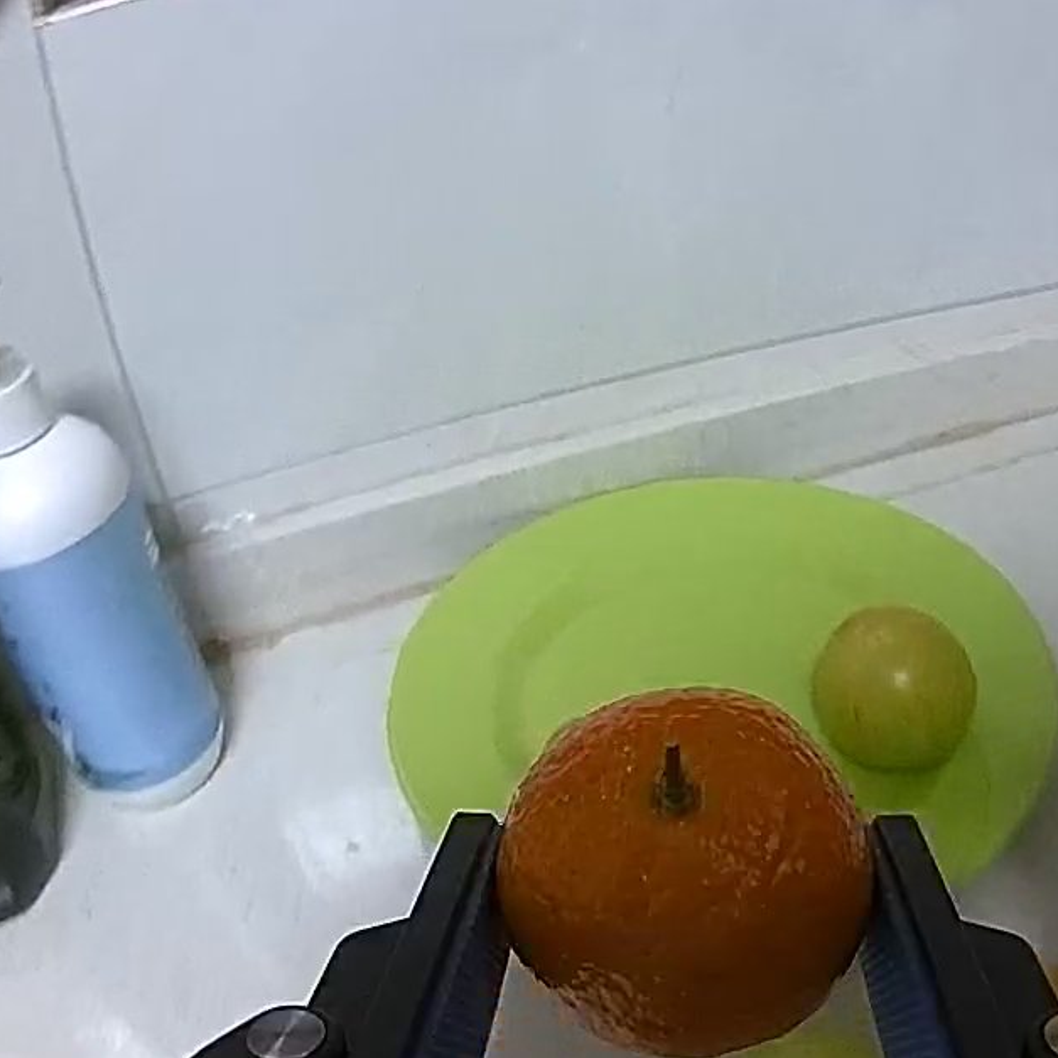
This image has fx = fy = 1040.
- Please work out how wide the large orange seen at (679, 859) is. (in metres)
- 0.039 m
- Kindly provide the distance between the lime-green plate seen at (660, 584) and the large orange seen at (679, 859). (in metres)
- 0.306 m
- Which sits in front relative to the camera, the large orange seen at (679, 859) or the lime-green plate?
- the large orange
